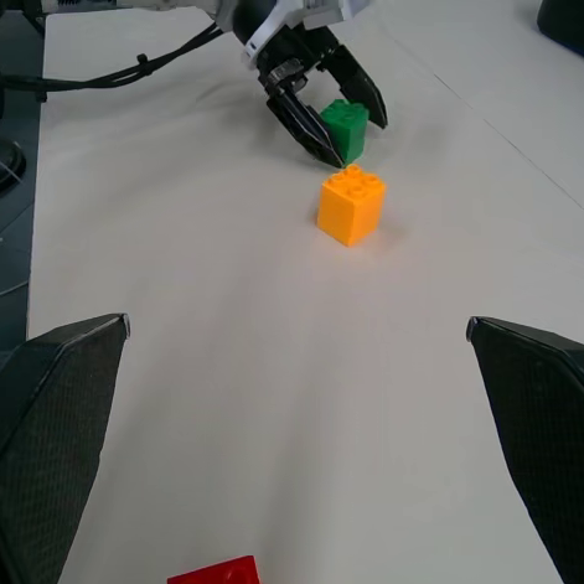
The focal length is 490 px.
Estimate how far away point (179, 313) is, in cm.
29.0
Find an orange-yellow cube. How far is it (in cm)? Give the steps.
Position in the image: (353, 192)
Edge pixels: (333, 237), (368, 172)
Size in the image = √((368 − 333)² + (237 − 172)²) = 74 px
Physical size ≈ 4.7 cm
Depth = focal length × physical size / size in the image = 490 × 4.7 / 74 = 31.1 cm
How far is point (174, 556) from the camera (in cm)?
19.8
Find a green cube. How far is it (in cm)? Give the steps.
Position in the image: (345, 118)
Edge pixels: (338, 100), (363, 149)
Size in the image = √((363 − 338)² + (149 − 100)²) = 55 px
Physical size ≈ 4.2 cm
Depth = focal length × physical size / size in the image = 490 × 4.2 / 55 = 37.4 cm
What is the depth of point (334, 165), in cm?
37.8
